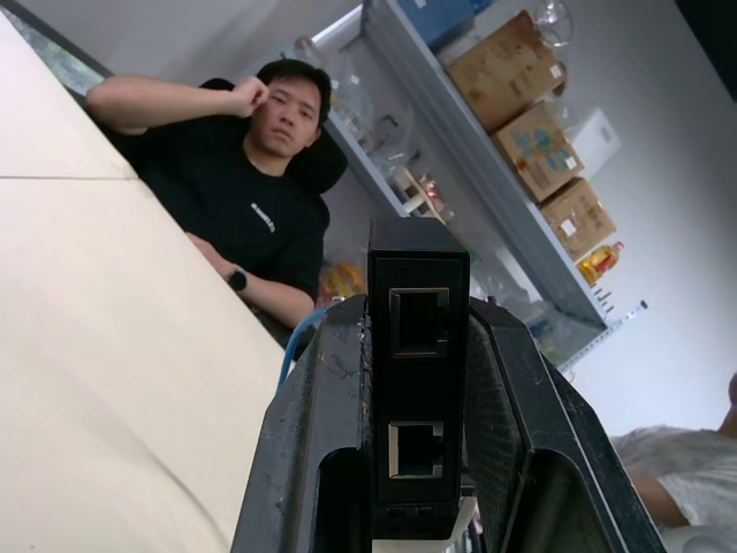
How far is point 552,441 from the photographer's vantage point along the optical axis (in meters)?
0.06

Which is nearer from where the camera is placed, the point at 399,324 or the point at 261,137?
the point at 399,324

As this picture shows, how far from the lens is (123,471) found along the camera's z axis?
260 millimetres

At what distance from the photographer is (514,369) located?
7.1cm

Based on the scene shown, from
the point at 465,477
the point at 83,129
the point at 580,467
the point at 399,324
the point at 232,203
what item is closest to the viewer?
the point at 580,467

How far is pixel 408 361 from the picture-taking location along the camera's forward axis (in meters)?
0.09

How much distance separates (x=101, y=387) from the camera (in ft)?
0.95

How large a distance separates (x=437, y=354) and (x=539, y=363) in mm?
23

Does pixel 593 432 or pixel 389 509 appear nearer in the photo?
pixel 593 432

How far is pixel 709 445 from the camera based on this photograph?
96.0cm

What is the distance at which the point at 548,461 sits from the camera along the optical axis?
0.198 ft

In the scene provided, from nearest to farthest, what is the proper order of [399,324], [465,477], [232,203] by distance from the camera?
1. [399,324]
2. [465,477]
3. [232,203]

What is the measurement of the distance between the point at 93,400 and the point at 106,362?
39 millimetres

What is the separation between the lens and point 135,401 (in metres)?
0.31

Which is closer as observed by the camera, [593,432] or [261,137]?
[593,432]

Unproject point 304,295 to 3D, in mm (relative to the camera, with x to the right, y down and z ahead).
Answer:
(-149, 44, 1083)

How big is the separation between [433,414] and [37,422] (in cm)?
23.4

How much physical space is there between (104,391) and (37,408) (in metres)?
0.05

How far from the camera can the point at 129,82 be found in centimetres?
89.4

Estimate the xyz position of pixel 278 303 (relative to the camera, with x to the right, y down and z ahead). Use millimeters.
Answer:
(-195, 58, 1000)

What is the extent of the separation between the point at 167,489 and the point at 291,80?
3.165 feet

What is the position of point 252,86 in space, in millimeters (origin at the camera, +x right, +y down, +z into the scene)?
(-248, -413, 981)

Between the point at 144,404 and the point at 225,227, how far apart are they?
72.8cm
